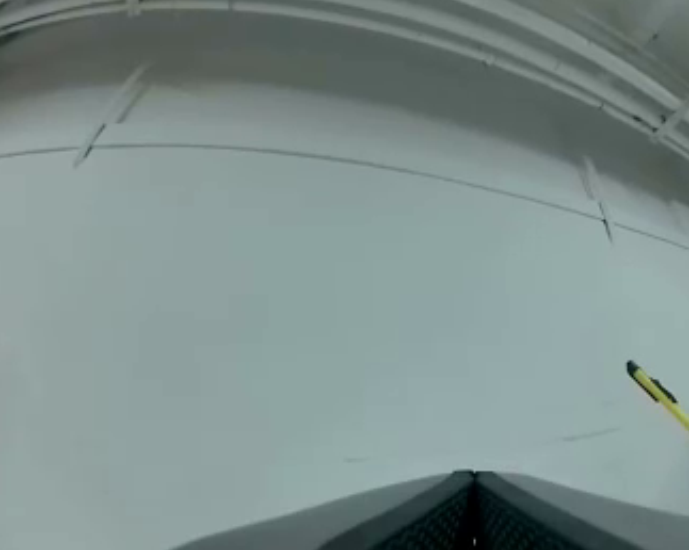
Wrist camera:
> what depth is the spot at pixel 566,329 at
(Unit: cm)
Approx. 97.8 centimetres.
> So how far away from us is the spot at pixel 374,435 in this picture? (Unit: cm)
Approx. 81.2 centimetres.
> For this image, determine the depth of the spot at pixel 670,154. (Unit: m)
Approx. 1.759 metres.
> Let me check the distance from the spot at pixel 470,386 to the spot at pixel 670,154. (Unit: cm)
Approx. 285.5 centimetres.
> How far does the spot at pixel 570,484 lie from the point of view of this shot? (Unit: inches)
Approx. 27.7 inches.
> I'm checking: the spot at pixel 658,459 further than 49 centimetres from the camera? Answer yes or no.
Yes.
